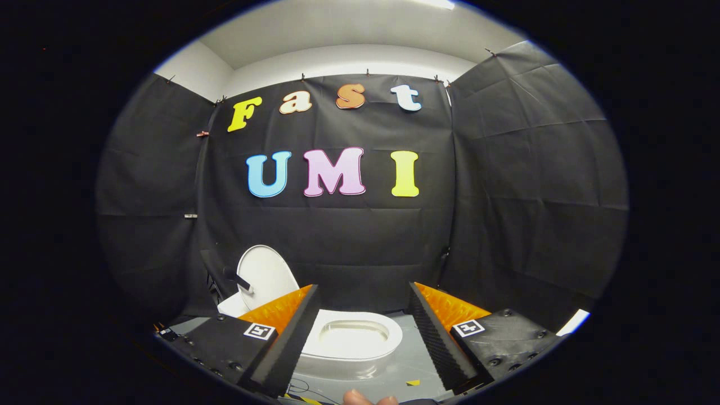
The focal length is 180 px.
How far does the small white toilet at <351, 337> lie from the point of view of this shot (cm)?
61.4
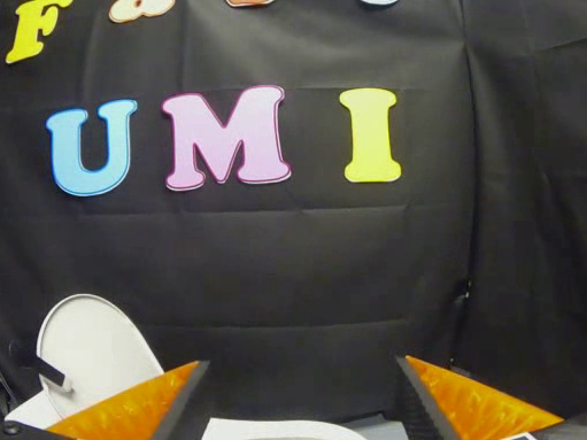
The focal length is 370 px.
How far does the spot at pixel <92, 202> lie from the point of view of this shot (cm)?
105.7
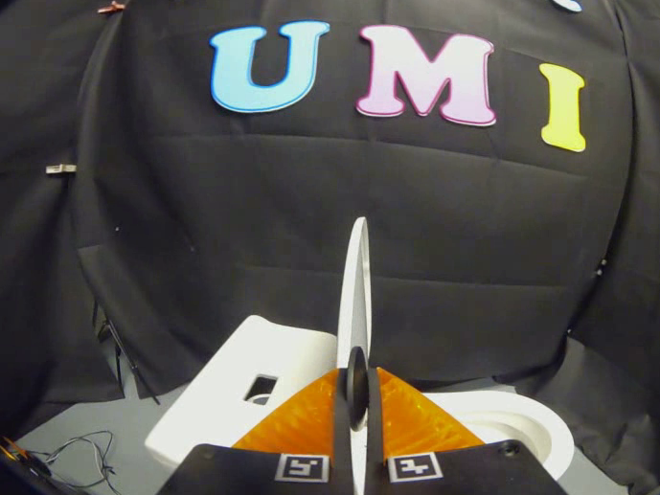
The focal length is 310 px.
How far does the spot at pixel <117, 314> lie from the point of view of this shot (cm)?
97.4
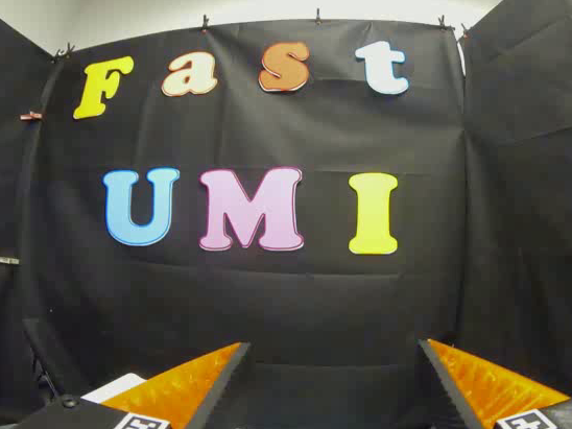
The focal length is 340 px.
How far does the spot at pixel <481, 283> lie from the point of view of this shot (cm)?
96.6
